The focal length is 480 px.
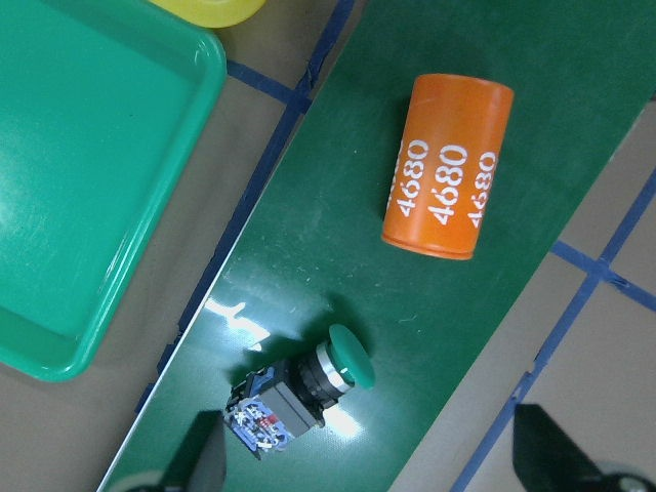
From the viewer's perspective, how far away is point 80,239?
322 mm

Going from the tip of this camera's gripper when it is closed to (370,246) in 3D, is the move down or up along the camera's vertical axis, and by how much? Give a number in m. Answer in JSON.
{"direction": "up", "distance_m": 0.057}

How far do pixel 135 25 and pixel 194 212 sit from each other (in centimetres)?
12.1

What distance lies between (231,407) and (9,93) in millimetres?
246

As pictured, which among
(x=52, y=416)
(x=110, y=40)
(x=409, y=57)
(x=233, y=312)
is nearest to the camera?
(x=409, y=57)

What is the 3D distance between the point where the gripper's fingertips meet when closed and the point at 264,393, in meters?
0.091

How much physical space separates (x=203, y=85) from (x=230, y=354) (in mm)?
158

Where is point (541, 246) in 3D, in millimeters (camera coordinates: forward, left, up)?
(256, -113, 0)

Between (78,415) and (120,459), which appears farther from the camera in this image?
(78,415)

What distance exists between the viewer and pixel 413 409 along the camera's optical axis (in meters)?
0.272

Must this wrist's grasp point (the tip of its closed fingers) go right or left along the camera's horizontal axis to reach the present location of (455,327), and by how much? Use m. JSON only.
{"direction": "right", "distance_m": 0.058}

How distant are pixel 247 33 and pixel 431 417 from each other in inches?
10.21

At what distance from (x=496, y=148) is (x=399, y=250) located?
0.073m

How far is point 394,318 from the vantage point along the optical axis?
0.265 m

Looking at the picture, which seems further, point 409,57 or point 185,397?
point 185,397

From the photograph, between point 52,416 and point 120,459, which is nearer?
point 120,459

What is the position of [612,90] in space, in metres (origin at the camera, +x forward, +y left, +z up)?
(0.243, -0.145, 0.080)

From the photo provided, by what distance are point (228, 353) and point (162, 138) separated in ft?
0.481

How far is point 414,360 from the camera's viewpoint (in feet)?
0.879

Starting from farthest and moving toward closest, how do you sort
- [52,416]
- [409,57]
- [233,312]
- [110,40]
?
[52,416]
[110,40]
[233,312]
[409,57]

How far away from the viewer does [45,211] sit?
31.9 centimetres

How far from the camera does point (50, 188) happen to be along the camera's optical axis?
0.316 metres

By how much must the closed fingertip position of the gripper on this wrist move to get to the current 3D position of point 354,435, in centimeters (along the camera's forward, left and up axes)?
(11.6, -0.2, -5.2)

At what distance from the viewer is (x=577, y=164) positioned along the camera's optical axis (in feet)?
0.817

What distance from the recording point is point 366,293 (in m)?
0.263

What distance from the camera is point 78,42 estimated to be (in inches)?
11.84

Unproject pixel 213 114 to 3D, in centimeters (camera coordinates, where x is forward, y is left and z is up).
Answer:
(31.0, 7.6, 8.6)
